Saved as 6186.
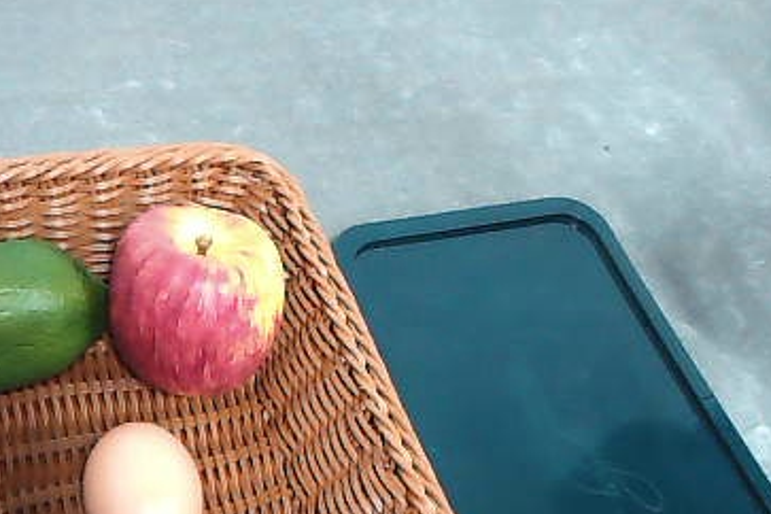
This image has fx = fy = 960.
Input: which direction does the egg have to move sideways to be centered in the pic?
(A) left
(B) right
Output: B
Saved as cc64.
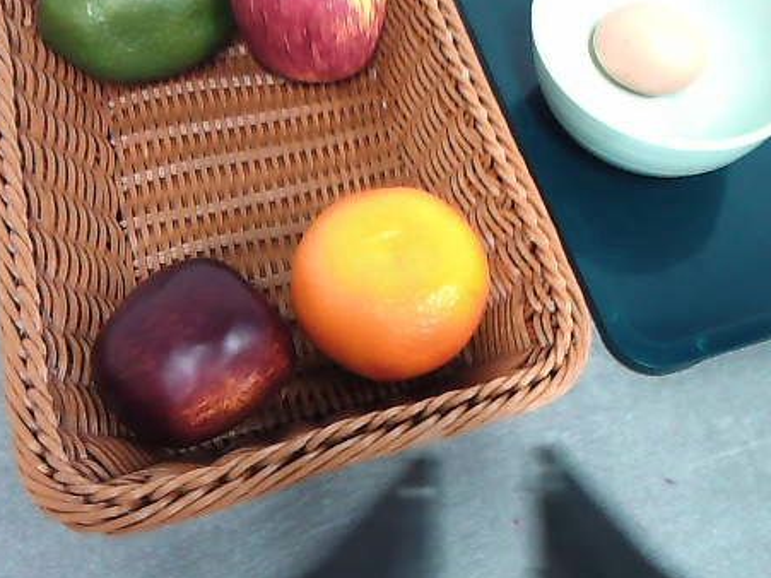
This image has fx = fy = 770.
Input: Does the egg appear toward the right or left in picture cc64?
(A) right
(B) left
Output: A
